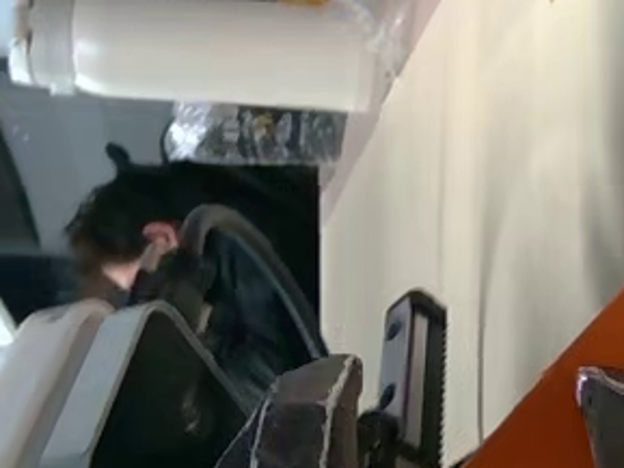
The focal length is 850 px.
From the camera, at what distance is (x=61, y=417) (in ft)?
0.443

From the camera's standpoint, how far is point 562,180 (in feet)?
0.723

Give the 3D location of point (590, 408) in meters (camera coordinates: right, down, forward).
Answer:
(0.033, 0.021, 0.096)

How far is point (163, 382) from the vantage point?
14.7 centimetres

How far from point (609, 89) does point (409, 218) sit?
21.6cm

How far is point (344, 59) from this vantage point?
48.5 cm

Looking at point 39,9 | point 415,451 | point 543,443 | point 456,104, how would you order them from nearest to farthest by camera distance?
point 543,443
point 415,451
point 456,104
point 39,9

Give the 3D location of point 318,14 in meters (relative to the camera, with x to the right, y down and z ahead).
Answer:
(0.005, -0.123, 0.488)

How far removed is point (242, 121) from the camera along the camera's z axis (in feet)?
2.001

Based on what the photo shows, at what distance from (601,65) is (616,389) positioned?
0.433 feet

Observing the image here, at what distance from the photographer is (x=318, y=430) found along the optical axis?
76 mm

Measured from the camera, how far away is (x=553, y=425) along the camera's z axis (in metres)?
0.099

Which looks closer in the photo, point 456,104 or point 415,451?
point 415,451

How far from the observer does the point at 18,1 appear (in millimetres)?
488

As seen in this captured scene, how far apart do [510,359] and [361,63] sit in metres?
0.272

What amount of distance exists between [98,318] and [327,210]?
1.735 feet

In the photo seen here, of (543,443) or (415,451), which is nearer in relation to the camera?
(543,443)

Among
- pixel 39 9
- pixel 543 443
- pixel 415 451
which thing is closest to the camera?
pixel 543 443

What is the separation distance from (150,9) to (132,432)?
385 millimetres

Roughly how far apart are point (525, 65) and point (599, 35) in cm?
5.2

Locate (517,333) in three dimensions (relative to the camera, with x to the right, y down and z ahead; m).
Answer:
(0.062, 0.030, 0.248)

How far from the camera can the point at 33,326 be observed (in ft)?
0.511
